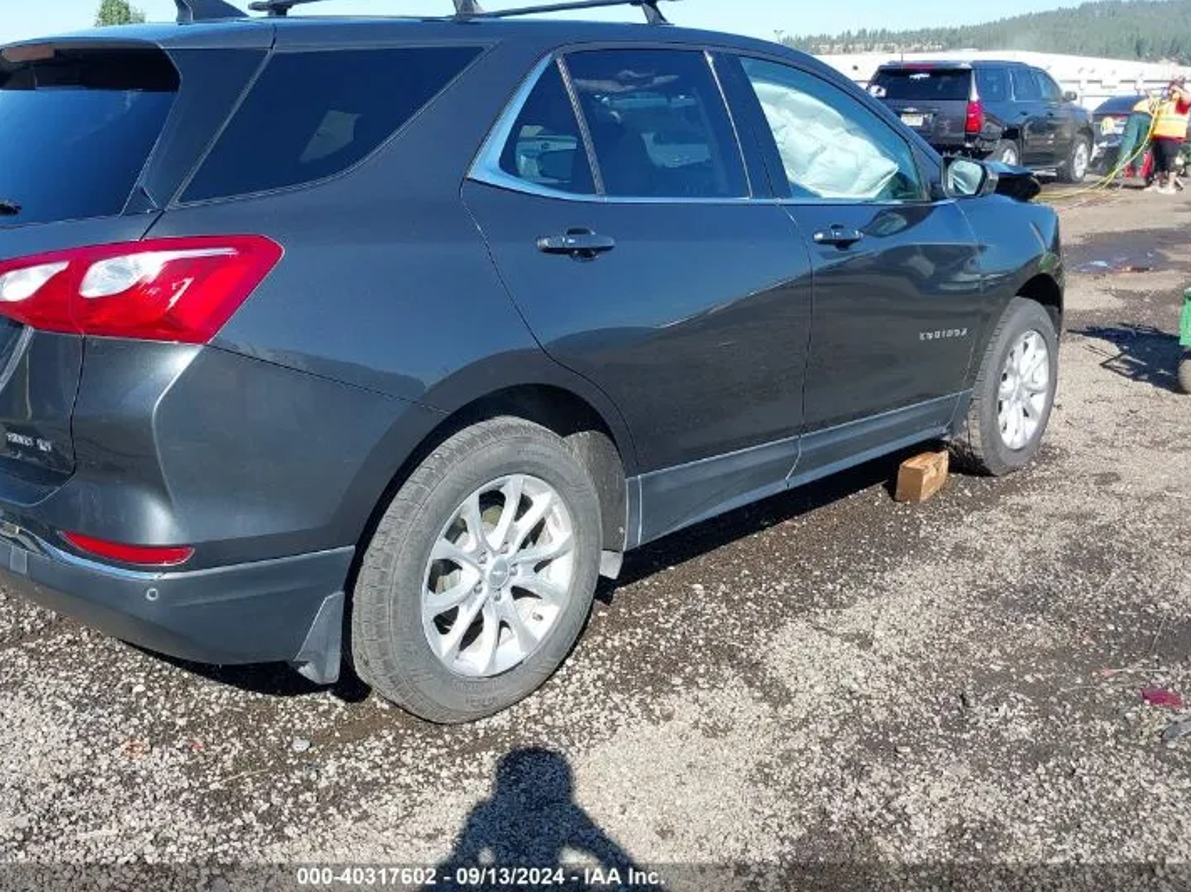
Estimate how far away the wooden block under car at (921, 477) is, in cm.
465.2
